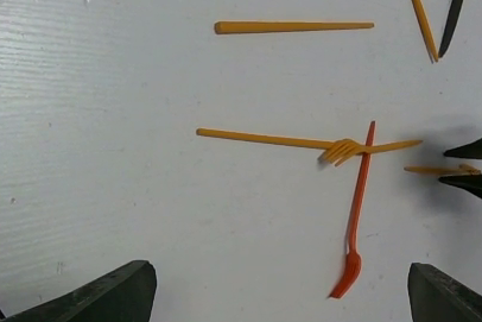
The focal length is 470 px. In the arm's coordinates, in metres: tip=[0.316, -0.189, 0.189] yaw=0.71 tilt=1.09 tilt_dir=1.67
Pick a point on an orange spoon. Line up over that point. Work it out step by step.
Orange spoon: at (350, 272)
Going straight down, the gripper lands at: (65, 235)
Gap right in the picture ≈ 0.258 m
Gap up in the picture ≈ -0.054 m
Picture right, in the arm's axes = (cos(yaw), sin(yaw)) = (cos(0.71), sin(0.71)) = (0.758, 0.652)
Picture up, in the arm's axes = (-sin(yaw), cos(yaw)) = (-0.652, 0.758)
Move = gap right × picture right + gap up × picture up = 0.258 × (0.758, 0.652) + (-0.054) × (-0.652, 0.758) = (0.231, 0.127) m
New position = tip + move = (0.316, -0.189) + (0.231, 0.127) = (0.547, -0.062) m
Distance to move = √(0.231² + 0.127²) = 0.264 m
Lined up already (within 0.02 m)? 0.264 ≥ 0.02, so no
